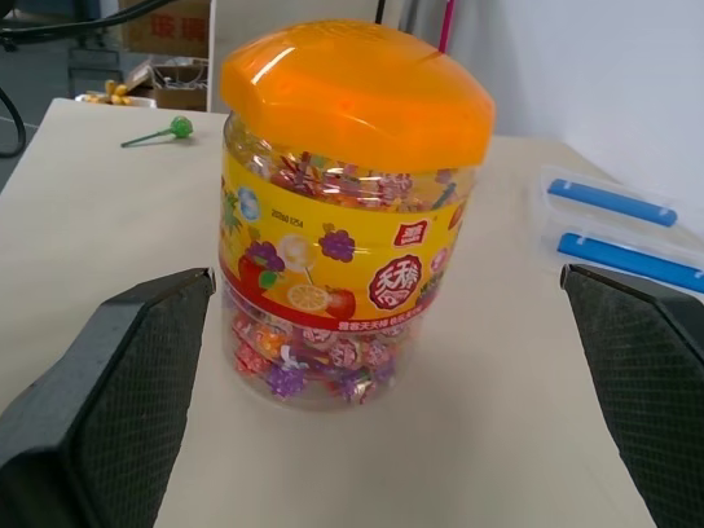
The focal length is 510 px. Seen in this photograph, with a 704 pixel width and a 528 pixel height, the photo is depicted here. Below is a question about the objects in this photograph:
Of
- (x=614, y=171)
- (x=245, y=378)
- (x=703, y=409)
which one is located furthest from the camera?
(x=614, y=171)

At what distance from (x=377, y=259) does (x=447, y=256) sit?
0.160ft

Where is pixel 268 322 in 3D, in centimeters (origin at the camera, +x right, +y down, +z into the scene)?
(-4.4, 3.1, 26.9)

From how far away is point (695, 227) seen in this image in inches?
24.35

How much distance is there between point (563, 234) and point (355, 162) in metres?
0.34

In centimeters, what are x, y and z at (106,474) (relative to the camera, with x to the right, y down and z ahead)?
(-3.0, 2.5, 6.3)

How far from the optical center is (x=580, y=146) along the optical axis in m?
0.80

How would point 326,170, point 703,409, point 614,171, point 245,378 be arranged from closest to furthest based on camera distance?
point 703,409, point 326,170, point 245,378, point 614,171

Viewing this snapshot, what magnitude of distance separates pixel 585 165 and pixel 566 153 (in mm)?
42

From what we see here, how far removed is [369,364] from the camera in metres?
0.29

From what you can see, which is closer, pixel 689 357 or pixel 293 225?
pixel 689 357

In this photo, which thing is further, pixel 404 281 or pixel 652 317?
pixel 404 281

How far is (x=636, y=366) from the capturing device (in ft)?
0.25

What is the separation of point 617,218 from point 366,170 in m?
0.49

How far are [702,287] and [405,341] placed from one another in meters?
0.37

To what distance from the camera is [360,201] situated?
224 millimetres

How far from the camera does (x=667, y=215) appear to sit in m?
0.59

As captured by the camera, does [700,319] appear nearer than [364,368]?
Yes

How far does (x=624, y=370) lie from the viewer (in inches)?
3.12

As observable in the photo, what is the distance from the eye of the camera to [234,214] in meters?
0.25

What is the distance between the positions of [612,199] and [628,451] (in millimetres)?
592

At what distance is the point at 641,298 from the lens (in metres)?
0.08

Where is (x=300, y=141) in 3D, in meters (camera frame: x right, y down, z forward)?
(-0.022, -0.051, 0.213)
